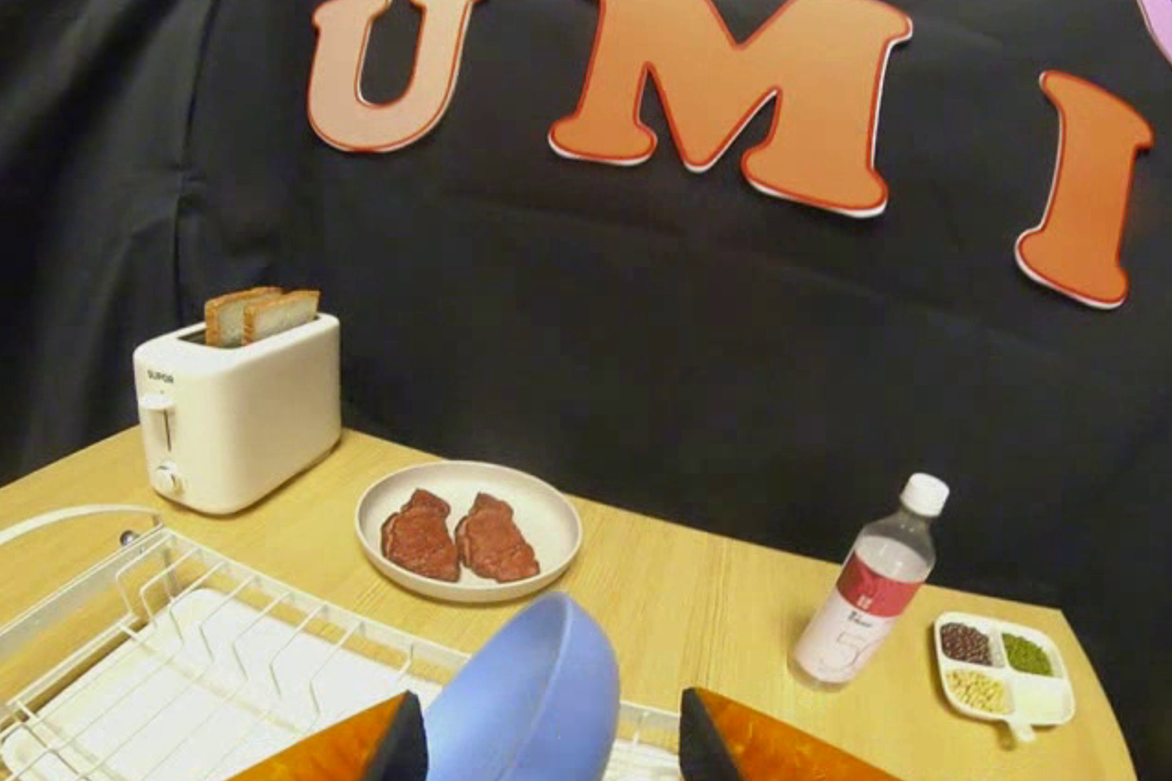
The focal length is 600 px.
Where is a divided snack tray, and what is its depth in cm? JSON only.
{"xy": [1001, 693], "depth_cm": 33.7}
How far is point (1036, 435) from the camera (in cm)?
47.7
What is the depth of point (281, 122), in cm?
61.3
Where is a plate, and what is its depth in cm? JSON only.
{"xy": [452, 481], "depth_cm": 56.5}
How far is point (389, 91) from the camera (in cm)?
56.4
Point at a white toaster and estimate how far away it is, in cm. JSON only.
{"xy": [240, 404], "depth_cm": 43.1}
